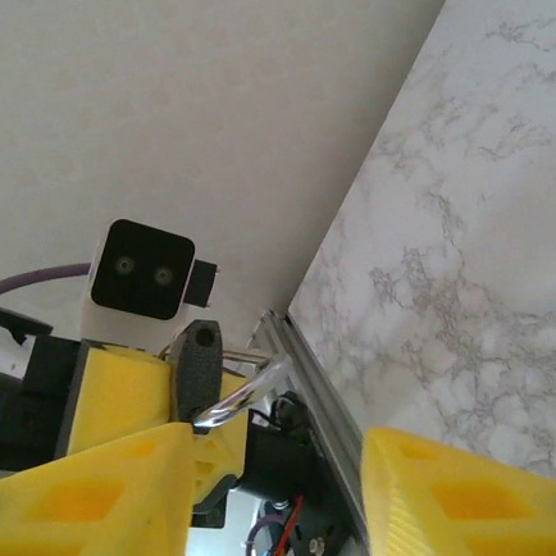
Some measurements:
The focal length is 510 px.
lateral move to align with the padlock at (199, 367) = Left: 0.022 m.
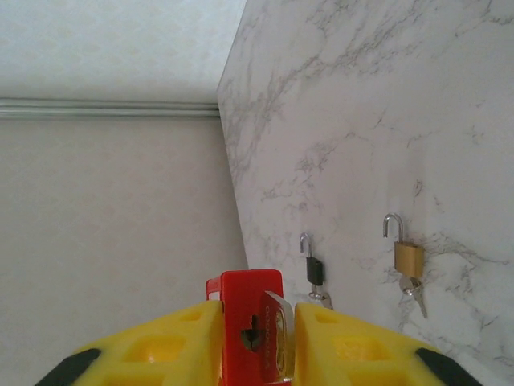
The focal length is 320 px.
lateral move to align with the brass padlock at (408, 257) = Right: 0.120 m.
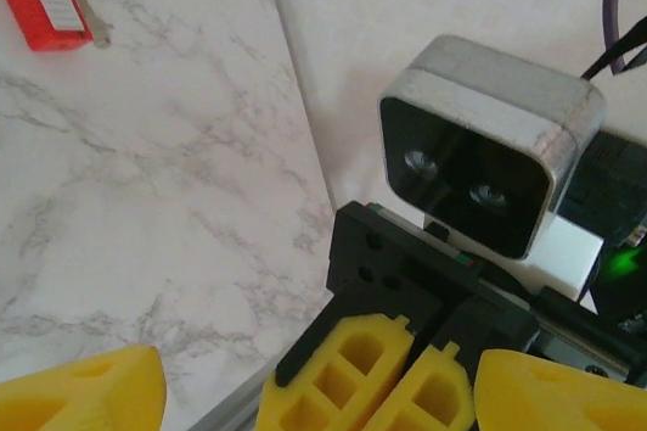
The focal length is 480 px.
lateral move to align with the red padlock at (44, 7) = Left: 0.172 m.
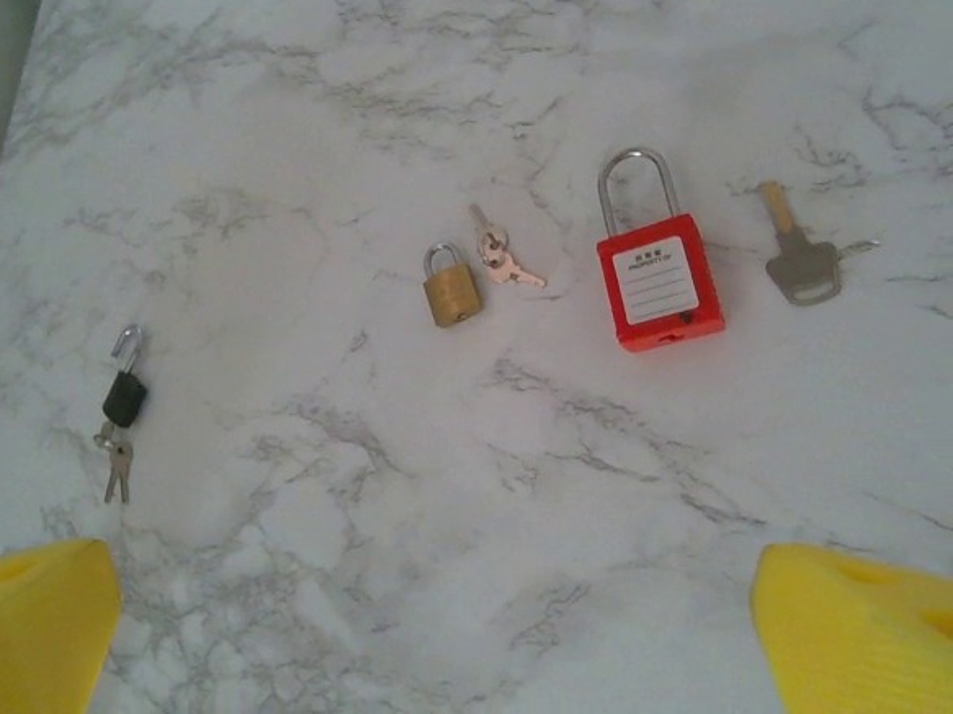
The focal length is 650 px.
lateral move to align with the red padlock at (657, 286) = Right: 0.086 m.
